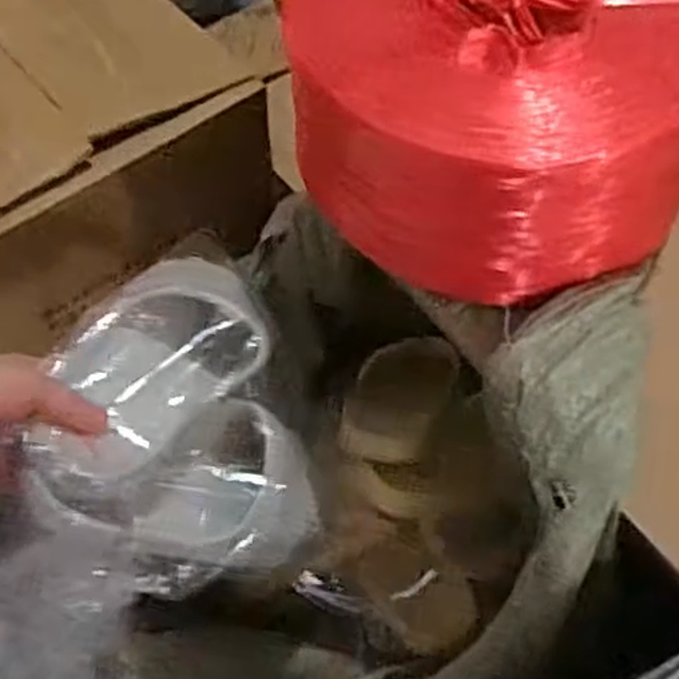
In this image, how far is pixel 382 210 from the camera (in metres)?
0.602

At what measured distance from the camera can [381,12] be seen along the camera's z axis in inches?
22.61

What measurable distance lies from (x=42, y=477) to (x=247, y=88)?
1.888ft

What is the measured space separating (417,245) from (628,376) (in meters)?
0.165

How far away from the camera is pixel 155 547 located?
0.583 meters

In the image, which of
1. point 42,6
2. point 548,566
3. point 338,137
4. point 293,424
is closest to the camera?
point 548,566

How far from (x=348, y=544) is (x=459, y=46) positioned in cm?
44.8

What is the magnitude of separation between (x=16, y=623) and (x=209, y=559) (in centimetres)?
63.6

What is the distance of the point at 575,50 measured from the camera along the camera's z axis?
541 millimetres

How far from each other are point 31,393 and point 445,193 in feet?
0.947

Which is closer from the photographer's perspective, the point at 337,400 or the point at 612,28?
the point at 612,28

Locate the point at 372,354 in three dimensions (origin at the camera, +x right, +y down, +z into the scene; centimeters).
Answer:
(2.9, 1.4, 81.3)

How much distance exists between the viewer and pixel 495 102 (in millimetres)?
536

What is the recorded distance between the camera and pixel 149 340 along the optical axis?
60.1cm

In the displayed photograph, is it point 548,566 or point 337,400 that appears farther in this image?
point 337,400

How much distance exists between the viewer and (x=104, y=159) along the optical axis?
2.922 ft

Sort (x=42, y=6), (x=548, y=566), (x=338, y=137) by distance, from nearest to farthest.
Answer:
1. (x=548, y=566)
2. (x=338, y=137)
3. (x=42, y=6)

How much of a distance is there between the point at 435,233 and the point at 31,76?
541mm

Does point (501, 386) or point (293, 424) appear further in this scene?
point (293, 424)

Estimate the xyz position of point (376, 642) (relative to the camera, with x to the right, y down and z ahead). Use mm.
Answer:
(33, 274, 800)

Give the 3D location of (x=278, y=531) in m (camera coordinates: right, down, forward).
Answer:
(-0.043, 0.137, 0.632)

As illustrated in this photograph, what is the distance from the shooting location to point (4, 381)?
0.502 metres

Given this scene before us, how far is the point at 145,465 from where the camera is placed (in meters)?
0.573
